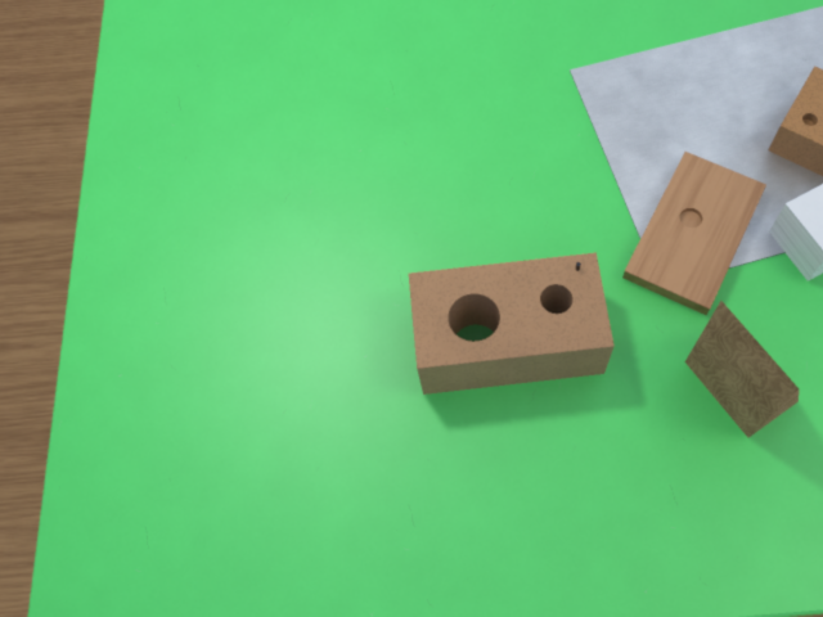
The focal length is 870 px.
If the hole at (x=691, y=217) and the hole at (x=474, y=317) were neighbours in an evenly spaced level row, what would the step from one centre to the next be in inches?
9
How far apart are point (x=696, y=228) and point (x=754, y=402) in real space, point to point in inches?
7
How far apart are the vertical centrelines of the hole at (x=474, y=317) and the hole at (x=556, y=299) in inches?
3
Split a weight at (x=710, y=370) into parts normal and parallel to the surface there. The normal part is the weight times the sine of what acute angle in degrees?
0
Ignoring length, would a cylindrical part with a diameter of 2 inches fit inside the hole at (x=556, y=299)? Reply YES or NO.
NO
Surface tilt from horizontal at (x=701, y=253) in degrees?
0
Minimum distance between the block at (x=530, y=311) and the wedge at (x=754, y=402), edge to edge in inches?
3
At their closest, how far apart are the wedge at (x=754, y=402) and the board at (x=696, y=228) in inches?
1
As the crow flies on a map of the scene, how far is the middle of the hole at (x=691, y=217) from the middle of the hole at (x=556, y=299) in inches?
7
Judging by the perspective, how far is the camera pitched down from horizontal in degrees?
66
